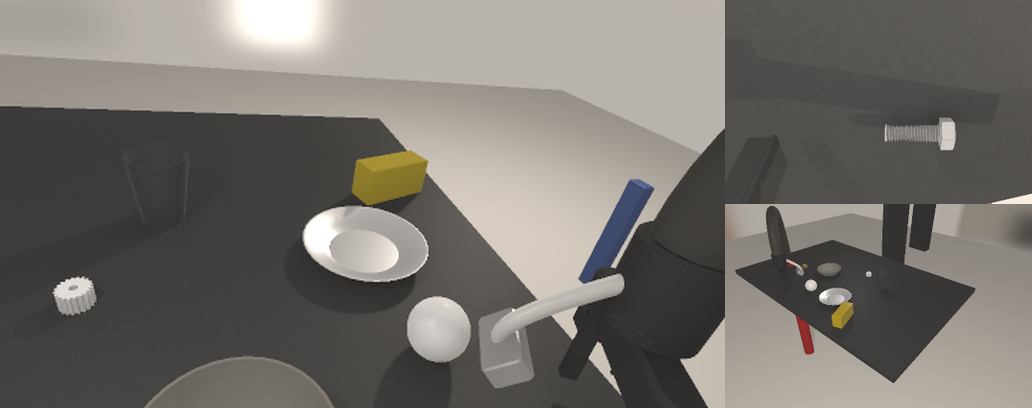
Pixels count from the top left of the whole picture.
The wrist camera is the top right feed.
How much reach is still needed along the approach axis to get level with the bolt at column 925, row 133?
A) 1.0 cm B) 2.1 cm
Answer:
A
